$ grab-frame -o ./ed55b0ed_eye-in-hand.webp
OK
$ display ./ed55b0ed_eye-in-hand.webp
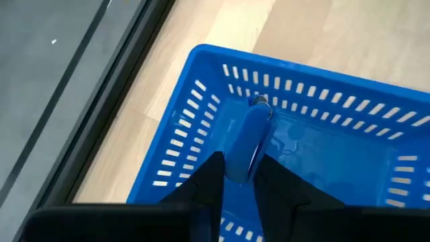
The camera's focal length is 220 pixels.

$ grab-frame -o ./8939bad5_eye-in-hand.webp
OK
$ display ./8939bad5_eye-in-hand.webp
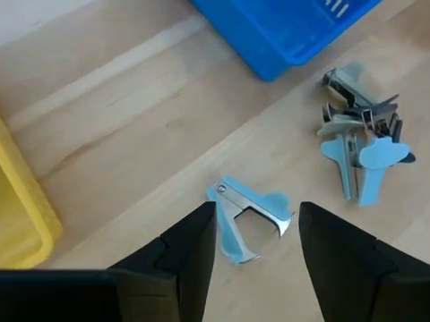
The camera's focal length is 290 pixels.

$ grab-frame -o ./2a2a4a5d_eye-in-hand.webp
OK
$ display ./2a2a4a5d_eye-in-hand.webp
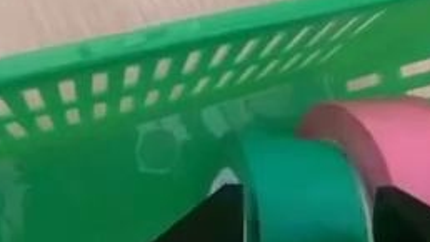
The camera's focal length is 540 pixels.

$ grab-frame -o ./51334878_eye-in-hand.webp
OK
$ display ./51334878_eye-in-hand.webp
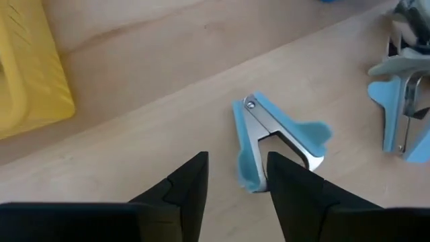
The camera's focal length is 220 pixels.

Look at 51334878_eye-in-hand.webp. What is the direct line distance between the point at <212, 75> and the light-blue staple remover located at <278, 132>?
53 millimeters

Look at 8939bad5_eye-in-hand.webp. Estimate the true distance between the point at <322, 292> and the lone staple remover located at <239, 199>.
107 millimeters

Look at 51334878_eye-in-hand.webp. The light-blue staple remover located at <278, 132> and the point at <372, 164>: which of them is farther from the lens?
the point at <372, 164>

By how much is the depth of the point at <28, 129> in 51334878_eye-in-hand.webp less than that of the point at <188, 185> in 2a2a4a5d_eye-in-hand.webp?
49 millimeters

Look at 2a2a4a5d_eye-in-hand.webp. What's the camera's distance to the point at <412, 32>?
138 millimeters

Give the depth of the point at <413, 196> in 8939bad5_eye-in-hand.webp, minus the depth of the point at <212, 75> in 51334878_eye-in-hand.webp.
85 millimeters

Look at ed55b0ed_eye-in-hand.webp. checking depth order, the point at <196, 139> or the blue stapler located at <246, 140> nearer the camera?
the blue stapler located at <246, 140>

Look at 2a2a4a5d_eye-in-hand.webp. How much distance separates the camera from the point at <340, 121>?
127 millimeters

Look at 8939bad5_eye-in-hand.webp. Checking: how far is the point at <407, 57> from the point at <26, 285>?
309 millimeters

